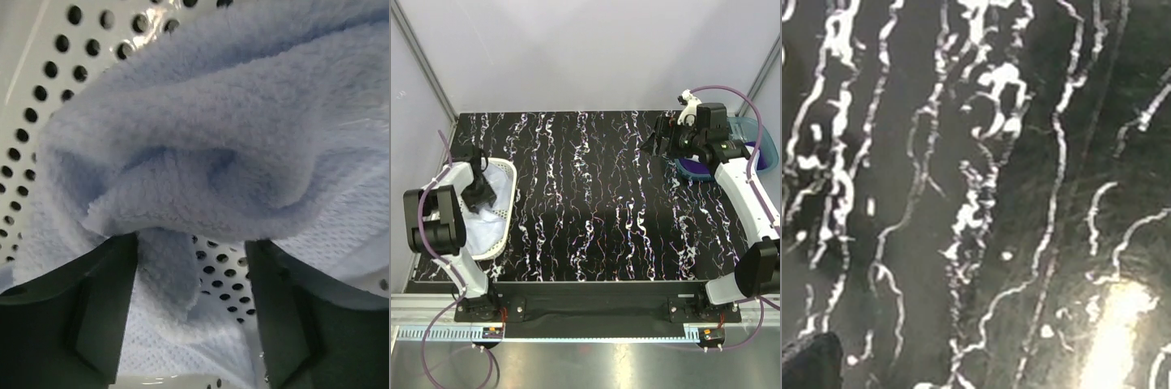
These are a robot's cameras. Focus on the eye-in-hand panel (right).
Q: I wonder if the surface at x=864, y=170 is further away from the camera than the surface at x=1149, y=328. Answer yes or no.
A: Yes.
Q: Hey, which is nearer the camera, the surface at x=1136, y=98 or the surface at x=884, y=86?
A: The surface at x=1136, y=98.
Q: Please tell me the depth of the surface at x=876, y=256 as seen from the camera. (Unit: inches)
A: About 19.1 in.
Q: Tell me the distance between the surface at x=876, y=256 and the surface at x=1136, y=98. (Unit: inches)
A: About 7.4 in.
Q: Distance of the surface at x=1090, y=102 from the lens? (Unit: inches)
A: About 16.6 in.
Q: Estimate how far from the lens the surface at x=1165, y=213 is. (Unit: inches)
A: About 15.3 in.
